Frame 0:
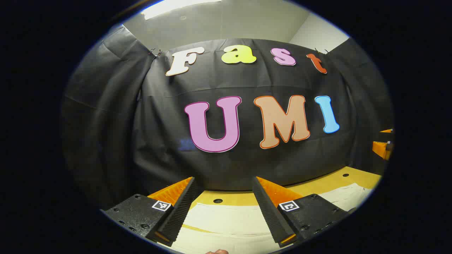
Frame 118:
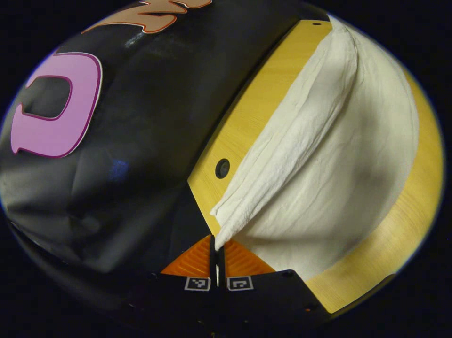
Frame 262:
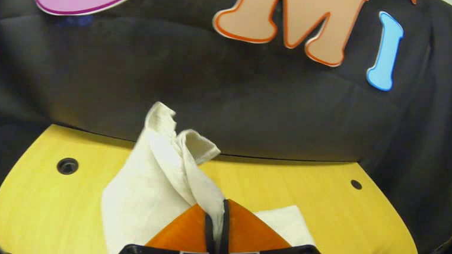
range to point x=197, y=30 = 28.2 cm.
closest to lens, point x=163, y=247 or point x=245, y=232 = Point x=163, y=247.
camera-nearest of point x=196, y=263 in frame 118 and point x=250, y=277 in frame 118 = Point x=250, y=277 in frame 118.
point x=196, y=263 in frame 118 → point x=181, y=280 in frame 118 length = 2.9 cm.
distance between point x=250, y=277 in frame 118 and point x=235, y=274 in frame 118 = 1.5 cm.
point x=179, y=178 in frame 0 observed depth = 63.5 cm.
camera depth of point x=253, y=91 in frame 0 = 58.9 cm.
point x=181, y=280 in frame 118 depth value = 5.6 cm.
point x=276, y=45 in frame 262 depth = 31.3 cm.
